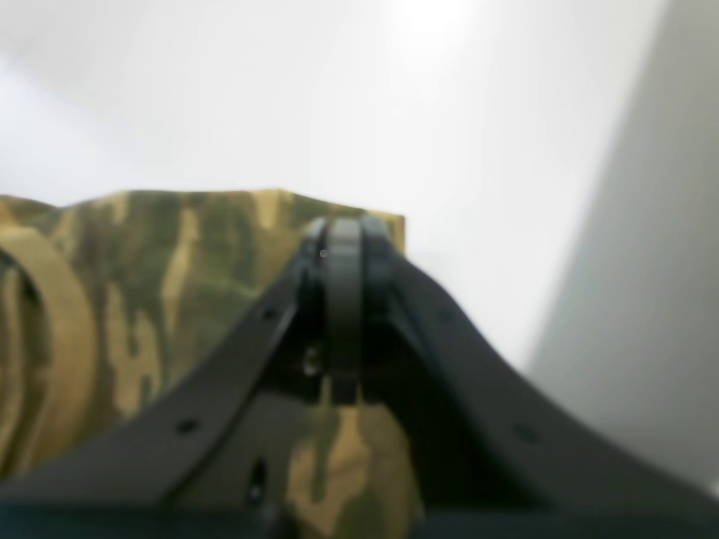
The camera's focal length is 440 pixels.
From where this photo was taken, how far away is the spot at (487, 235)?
26.0 centimeters
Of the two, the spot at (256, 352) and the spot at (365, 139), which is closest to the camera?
the spot at (256, 352)
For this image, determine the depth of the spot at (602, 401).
22.2 centimeters
